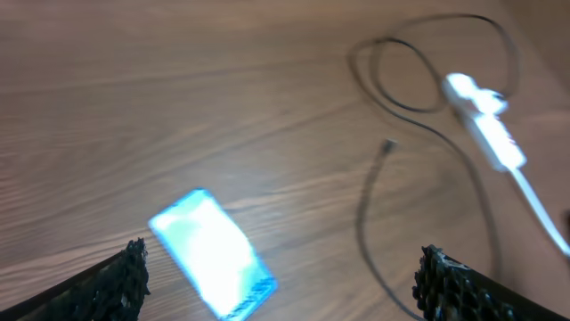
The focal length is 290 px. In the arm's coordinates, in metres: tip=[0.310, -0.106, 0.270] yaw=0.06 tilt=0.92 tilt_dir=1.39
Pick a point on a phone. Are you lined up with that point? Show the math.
Phone: at (202, 239)
Spot straight below the gripper: (215, 283)
Error right in the picture: about -0.019 m
Error up in the picture: about 0.049 m
Picture right, in the arm's axes = (cos(yaw), sin(yaw)) = (cos(0.06), sin(0.06)) = (0.998, 0.060)
Picture up, in the arm's axes = (-sin(yaw), cos(yaw)) = (-0.060, 0.998)
Move = error right * picture right + error up * picture up = -0.019 * (0.998, 0.060) + 0.049 * (-0.060, 0.998) = (-0.022, 0.048) m
Target = tip + move = (0.310, -0.106) + (-0.022, 0.048) = (0.288, -0.058) m
Length of the move = sqrt((-0.022)^2 + 0.048^2) = 0.053 m
Lined up (within 0.02 m)? 0.053 >= 0.02, so no
